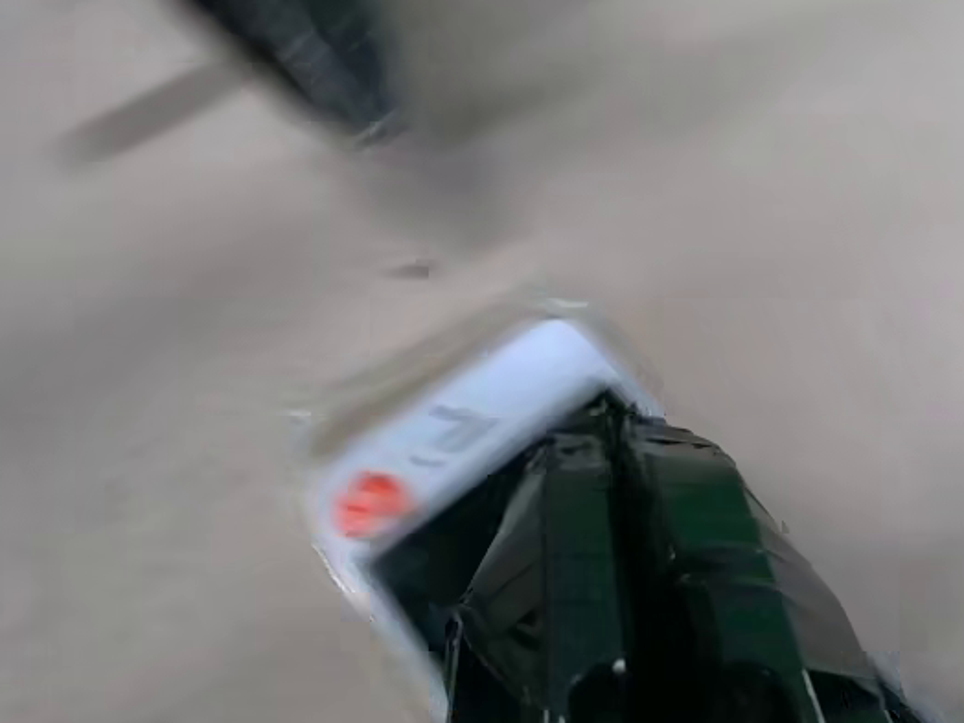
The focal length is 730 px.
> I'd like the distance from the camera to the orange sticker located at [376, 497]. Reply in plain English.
The orange sticker located at [376, 497] appears at a camera distance of 4.8 inches.
